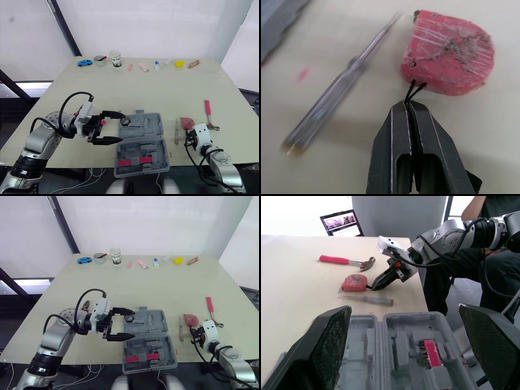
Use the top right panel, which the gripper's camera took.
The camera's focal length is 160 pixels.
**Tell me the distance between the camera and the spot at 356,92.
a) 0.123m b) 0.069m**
a

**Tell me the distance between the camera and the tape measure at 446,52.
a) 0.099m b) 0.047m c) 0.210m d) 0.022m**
a

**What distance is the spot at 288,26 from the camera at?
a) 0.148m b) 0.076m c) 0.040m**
a

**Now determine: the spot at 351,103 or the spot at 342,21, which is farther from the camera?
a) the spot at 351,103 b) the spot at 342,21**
b

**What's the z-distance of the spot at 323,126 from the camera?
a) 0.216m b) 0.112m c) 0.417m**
b

